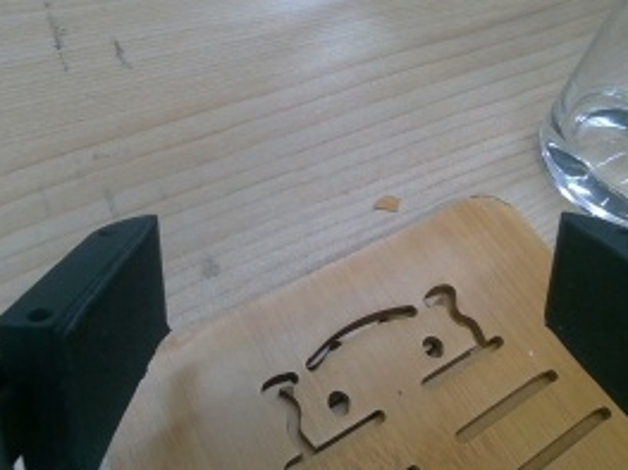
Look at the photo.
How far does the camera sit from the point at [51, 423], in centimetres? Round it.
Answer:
roughly 6 centimetres
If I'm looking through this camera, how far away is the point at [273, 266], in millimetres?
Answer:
roughly 162 millimetres
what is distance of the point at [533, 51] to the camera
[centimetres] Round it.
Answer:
roughly 23 centimetres
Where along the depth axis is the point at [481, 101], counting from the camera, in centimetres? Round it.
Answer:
roughly 21 centimetres
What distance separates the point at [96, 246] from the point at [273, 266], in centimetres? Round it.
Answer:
roughly 8 centimetres
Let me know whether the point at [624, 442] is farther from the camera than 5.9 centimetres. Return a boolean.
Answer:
true
